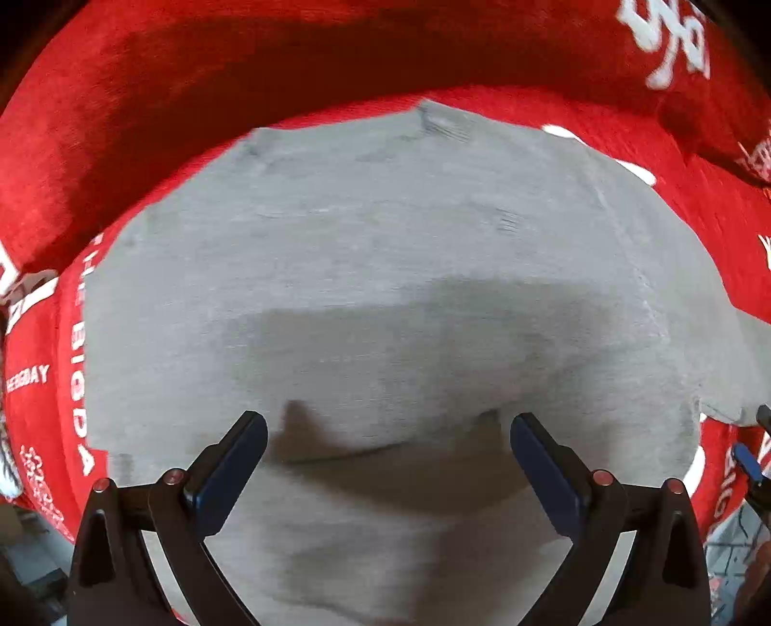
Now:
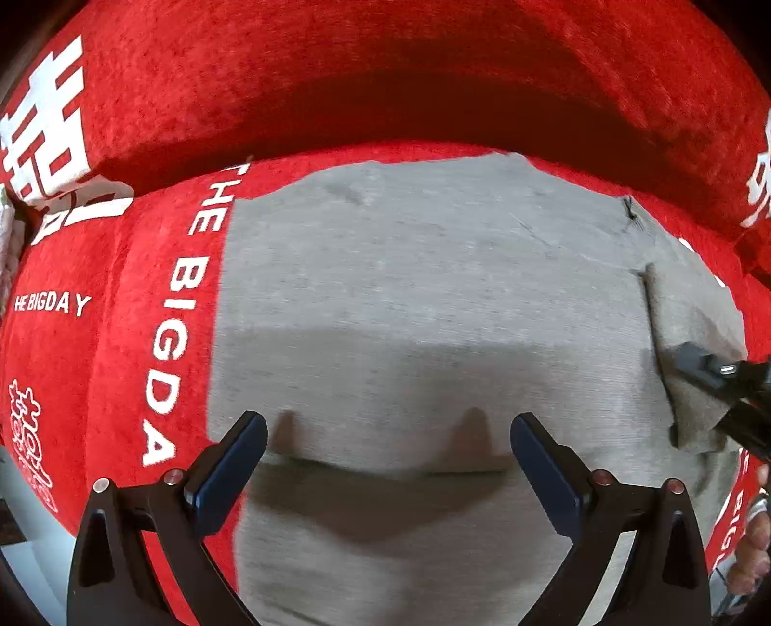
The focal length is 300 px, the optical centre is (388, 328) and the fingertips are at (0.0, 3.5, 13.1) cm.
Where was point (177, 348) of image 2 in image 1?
[81, 389]
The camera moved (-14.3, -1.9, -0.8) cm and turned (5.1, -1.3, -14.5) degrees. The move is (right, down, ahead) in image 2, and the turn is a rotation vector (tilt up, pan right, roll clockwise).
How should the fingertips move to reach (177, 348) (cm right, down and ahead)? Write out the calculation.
Match in image 1: (81, 389)
Lens distortion: too large to triangulate
Depth ≈ 17.5 cm
Right of the camera ≈ -15.0 cm
Down from the camera ≈ 1.5 cm
From the fingertips = (right, down, depth) - fingertips = (-15.0, 1.5, 17.5) - (0.0, 3.5, 13.1) = (-15.0, -2.0, 4.4) cm
Would closing now pinch that exact spot? no
